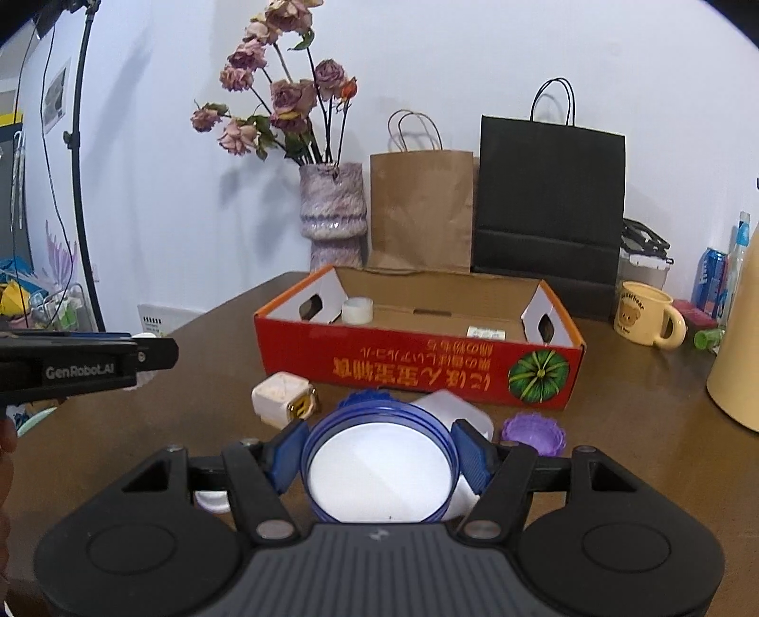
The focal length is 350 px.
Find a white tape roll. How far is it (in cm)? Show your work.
Pixel: (357, 310)
Opposite edges: (341, 311), (373, 311)
Apparent size = 373 − 341 = 32 px
Physical size ≈ 4.5 cm
Distance from the camera = focal length × physical size / apparent size = 350 × 4.5 / 32 = 49.2 cm
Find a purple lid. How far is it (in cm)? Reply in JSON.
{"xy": [535, 433], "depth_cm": 25.8}
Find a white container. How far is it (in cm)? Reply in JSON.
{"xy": [451, 408], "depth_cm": 26.3}
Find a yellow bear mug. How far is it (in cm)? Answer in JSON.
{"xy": [645, 321], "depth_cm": 43.1}
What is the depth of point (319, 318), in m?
0.48
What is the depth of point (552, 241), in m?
0.52
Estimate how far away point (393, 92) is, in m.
0.59
